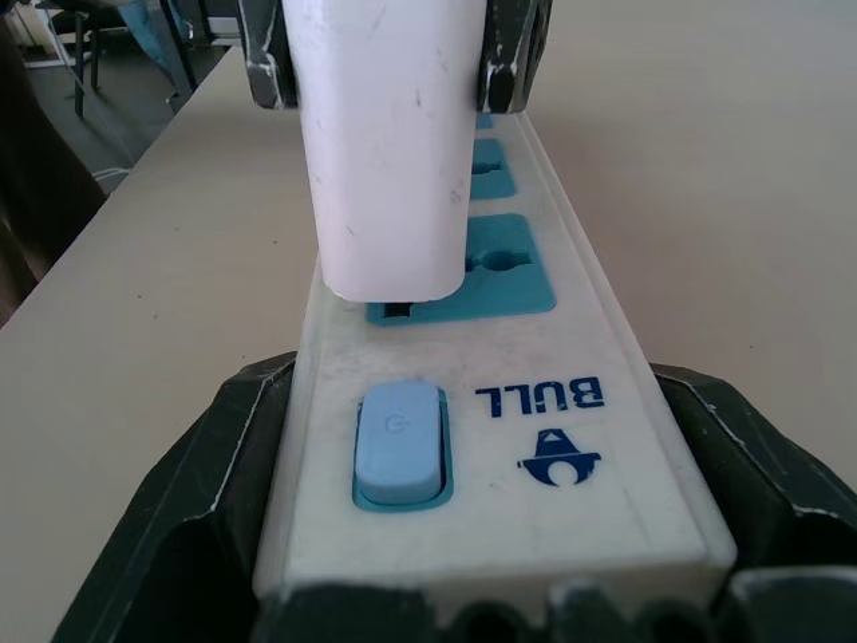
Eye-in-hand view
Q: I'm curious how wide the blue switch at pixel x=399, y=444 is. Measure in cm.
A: About 1.1 cm.
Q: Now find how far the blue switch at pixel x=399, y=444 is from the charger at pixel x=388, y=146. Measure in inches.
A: About 1.5 in apart.
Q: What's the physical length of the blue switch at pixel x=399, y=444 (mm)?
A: Around 17 mm long.
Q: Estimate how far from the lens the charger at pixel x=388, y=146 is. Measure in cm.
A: Close to 6.8 cm.
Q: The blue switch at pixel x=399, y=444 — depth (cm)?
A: Somewhere near 6.8 cm.
